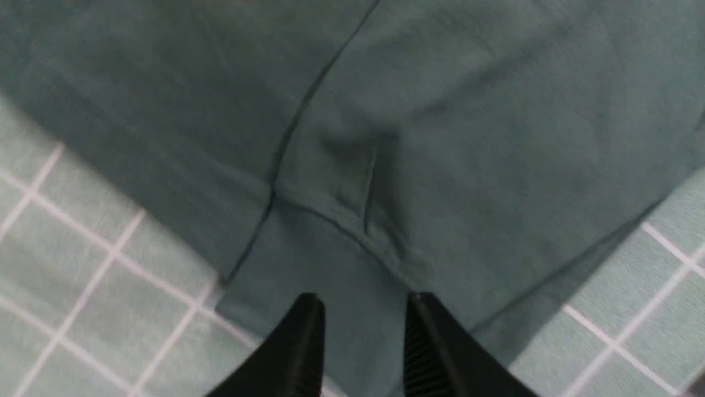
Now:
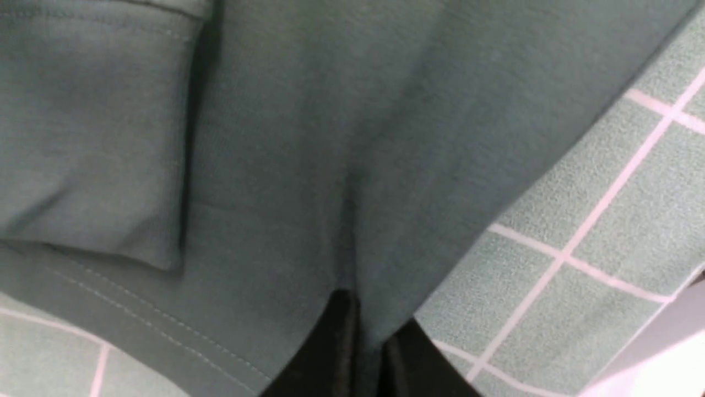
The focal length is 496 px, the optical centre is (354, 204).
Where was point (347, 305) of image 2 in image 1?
on the gripper
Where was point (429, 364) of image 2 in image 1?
on the gripper
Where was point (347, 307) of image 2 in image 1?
on the gripper
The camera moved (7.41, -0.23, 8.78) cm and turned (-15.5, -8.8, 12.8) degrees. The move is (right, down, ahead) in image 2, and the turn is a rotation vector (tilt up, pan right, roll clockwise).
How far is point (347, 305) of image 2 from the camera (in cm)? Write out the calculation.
In image 1: it moves with the camera, so can't triangulate
Depth by eye: about 10.5 cm
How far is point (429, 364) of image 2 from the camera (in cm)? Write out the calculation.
In image 1: it moves with the camera, so can't triangulate
Depth by eye: about 8.3 cm
